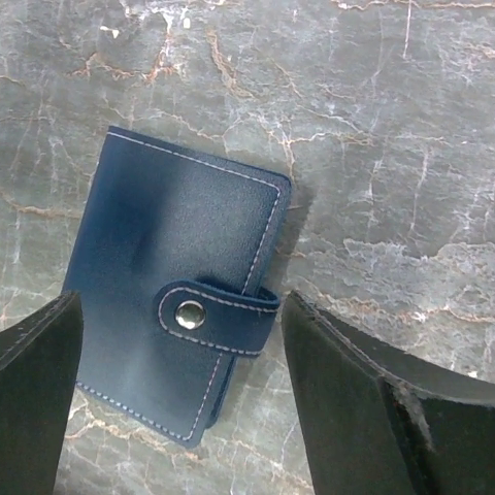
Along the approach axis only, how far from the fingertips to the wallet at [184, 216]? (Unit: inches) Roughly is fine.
1
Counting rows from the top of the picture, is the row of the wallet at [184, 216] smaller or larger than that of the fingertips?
smaller
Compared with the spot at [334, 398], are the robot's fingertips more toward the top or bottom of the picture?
top
